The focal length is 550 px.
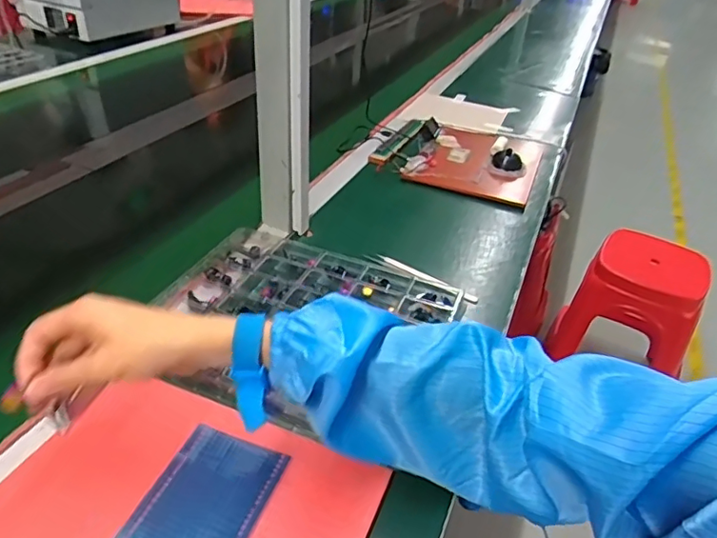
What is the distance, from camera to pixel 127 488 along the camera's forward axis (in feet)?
1.45

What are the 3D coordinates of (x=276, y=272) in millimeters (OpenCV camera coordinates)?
(-98, 5, 659)

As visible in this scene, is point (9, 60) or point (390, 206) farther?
point (9, 60)

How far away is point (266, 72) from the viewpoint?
0.63 metres

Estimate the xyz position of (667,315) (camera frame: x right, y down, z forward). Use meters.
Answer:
(0.747, 0.113, 1.299)

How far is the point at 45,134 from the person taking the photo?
144.2cm

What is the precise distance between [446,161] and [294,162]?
13.46 inches

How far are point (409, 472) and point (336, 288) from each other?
0.27 meters

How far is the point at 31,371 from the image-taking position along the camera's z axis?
371 millimetres

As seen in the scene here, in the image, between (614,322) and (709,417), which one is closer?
(709,417)

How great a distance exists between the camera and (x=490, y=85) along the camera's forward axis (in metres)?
1.33

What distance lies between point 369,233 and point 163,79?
1105mm

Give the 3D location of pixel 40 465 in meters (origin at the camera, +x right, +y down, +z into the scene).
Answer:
(-0.252, 0.156, 0.440)

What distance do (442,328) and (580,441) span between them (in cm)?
13.3

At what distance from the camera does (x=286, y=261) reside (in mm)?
655

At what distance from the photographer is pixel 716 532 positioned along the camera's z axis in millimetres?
238

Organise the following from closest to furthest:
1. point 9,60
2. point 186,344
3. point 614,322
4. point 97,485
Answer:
point 186,344 < point 97,485 < point 9,60 < point 614,322

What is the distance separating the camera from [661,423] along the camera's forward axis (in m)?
0.27

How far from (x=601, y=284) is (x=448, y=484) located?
107.2cm

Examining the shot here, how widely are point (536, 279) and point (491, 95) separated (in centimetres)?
51.0

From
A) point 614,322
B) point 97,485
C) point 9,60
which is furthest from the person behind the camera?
point 614,322

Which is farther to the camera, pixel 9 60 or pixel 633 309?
pixel 633 309

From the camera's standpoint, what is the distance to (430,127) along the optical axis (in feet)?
3.13
